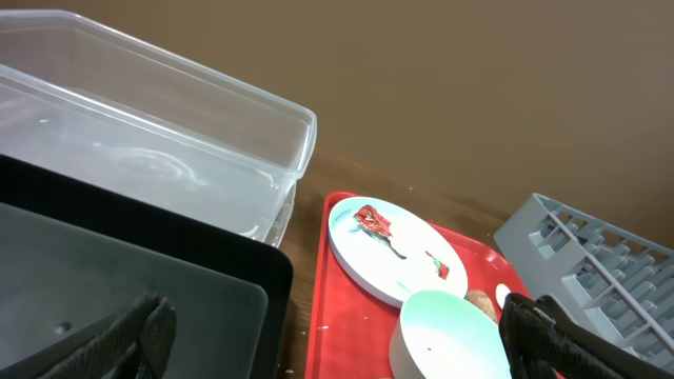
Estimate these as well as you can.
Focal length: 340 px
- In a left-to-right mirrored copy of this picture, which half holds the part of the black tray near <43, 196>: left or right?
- Right
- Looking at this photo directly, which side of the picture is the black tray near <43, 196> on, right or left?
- Left
